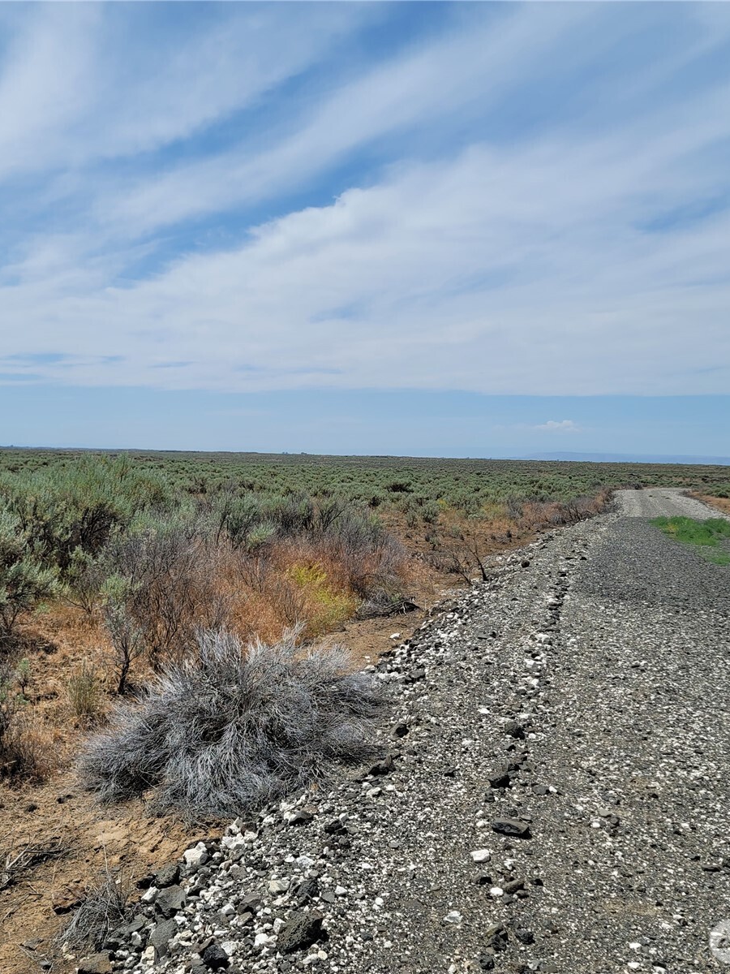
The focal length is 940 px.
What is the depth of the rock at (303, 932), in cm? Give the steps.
Edge pixels: (278, 936), (325, 936)
Physical span ≈ 15.8 cm
Span in pixels = 325 − 278 = 47 px
Depth = focal length × physical span ÷ span in pixels = 940 × 15.8 ÷ 47 = 316.0 cm
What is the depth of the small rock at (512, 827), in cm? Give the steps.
Edge pixels: (490, 824), (530, 830)
Physical span ≈ 17.0 cm
Span in pixels = √((530 − 490)² + (830 − 824)²) = 40 px
Depth = focal length × physical span ÷ span in pixels = 940 × 17.0 ÷ 40 = 399.5 cm
